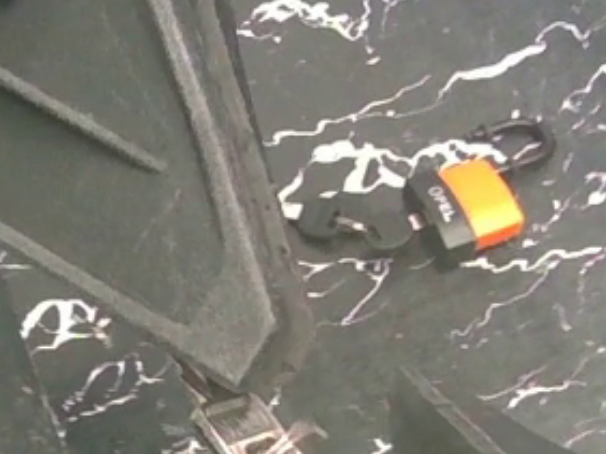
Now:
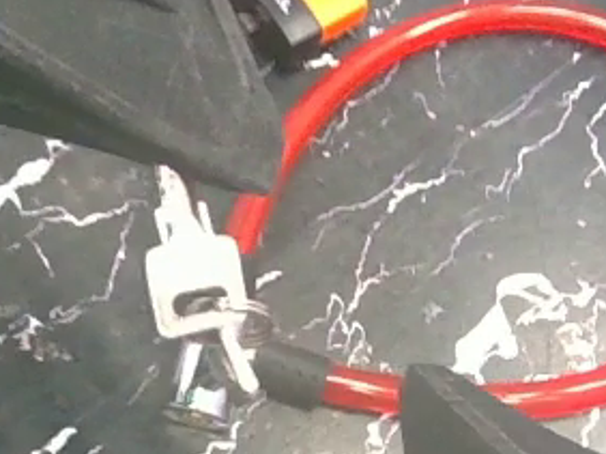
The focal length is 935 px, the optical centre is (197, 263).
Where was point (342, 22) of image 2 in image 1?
[499, 233]
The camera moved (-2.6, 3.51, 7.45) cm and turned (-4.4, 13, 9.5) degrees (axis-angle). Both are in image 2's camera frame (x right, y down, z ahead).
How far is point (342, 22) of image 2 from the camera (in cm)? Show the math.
Same point in image 1: (499, 233)
Lens distortion: small
Without the rotation = (499, 233) rotated by (4.4, -13, -9.5) degrees = (265, 133)
Shift in y = 133 - 22 = 111 px
Pixels from centre = 133 - 263 = -130 px
Depth = (focal length * move down - pixels from centre * move ahead) / shift = (935 * 3.51 - (-130) * 7.45) / 111 = (3281.85 - (-968.5)) / 111 = 4250.35 / 111 = 38.3 cm
